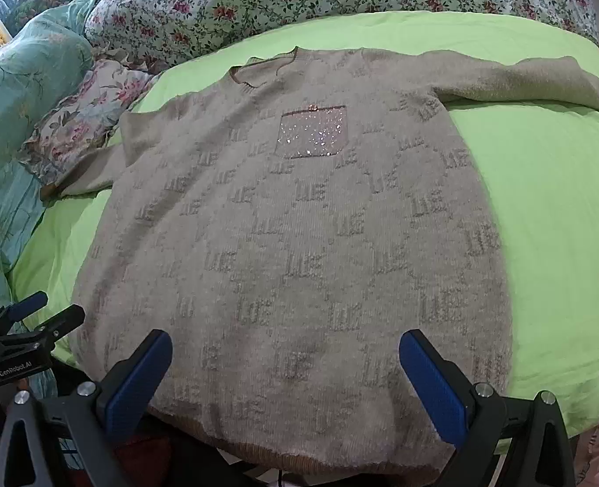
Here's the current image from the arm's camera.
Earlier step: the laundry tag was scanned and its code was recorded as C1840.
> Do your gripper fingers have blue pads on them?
Yes, the gripper fingers have blue pads.
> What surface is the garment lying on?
It is lying on a bed covered with a light green sheet.
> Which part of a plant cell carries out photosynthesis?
The chloroplast
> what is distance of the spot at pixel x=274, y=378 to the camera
about 15.4 centimetres
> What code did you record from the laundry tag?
The laundry tag's code was recorded as C1840.
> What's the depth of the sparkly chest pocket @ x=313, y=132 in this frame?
about 25.7 centimetres
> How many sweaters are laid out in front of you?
One
